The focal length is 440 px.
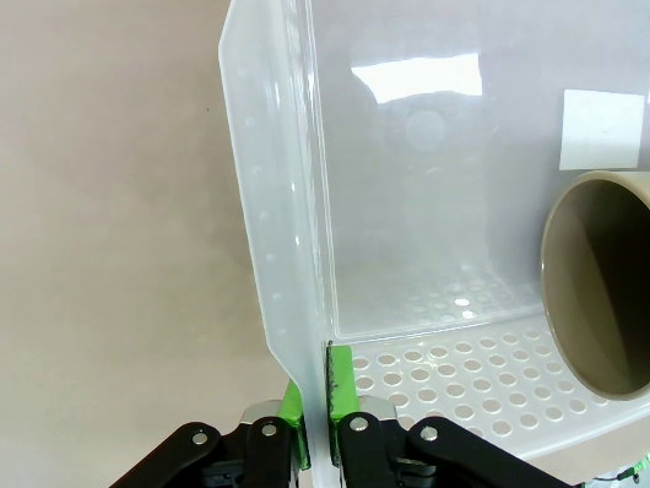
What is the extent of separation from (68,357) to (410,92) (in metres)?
0.208

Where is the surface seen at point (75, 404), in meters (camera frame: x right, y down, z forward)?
(-0.143, 0.093, 0.217)

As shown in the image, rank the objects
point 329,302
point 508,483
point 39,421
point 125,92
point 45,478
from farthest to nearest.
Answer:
point 45,478
point 39,421
point 329,302
point 125,92
point 508,483

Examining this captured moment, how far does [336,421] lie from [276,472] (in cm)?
2.7

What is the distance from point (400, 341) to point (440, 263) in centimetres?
4.2

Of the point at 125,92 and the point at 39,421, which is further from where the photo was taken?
the point at 39,421

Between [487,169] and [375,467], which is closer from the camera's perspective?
[375,467]

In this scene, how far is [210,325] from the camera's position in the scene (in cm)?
19.6

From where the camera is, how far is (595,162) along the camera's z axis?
0.177m

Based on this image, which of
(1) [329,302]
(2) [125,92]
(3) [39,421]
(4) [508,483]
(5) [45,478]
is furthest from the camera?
(5) [45,478]

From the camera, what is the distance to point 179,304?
19.0 centimetres

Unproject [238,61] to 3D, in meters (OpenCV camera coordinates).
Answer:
(-0.017, -0.036, 0.081)

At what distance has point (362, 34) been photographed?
0.489 ft

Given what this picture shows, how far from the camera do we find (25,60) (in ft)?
0.445

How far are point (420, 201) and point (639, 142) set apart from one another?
119 millimetres

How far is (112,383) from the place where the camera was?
210 mm

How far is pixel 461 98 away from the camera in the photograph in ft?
0.526

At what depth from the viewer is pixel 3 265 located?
175 millimetres

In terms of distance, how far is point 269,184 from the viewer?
0.299 feet

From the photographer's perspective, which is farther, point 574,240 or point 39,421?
point 39,421

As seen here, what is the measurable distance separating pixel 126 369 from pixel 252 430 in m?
0.137

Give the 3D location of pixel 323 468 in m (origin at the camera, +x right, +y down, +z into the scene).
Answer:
(0.000, 0.066, 0.119)

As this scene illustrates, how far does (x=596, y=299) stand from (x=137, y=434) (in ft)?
0.852
